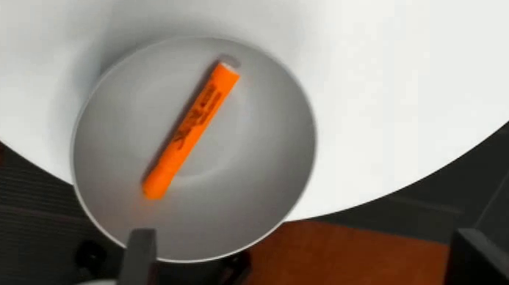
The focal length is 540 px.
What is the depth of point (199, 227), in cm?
42.3
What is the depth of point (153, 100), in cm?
40.5
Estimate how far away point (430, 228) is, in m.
1.555
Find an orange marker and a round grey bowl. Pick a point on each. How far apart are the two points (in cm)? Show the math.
Orange marker: at (222, 79), depth ≈ 38.3 cm
Round grey bowl: at (242, 178), depth ≈ 43.7 cm
Difference across the image ≈ 7.2 cm
Depth difference = 43.7 − 38.3 = 5.4 cm
Total distance = √(difference across the image² + depth difference²) = √(7.2² + 5.4²) = 9.0 cm
